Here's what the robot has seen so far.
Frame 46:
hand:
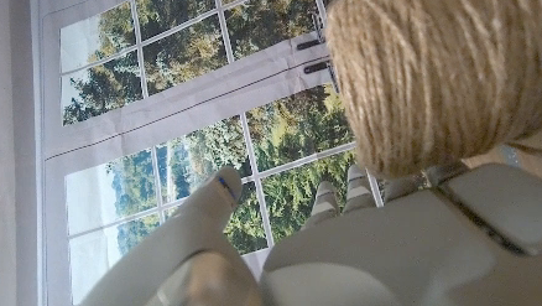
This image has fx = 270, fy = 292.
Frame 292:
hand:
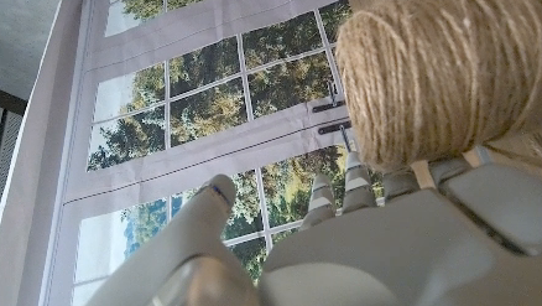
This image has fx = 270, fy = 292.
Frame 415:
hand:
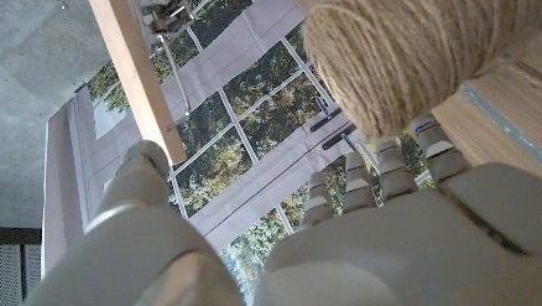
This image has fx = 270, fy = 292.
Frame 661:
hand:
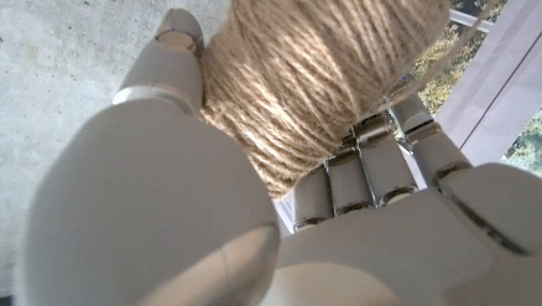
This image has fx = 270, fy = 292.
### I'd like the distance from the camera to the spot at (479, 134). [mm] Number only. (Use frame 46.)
82

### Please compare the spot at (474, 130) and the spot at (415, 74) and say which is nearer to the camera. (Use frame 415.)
spot at (415, 74)

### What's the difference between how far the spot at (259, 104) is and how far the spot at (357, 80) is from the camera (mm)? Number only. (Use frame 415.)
550

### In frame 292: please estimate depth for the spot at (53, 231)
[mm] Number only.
669

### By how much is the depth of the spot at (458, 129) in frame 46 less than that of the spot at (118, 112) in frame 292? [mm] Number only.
655

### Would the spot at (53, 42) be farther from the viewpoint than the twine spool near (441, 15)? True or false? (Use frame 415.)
true

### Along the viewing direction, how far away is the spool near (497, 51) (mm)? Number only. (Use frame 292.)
85

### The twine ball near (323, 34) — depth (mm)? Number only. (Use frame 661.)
83

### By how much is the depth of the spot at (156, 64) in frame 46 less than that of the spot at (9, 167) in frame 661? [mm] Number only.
249

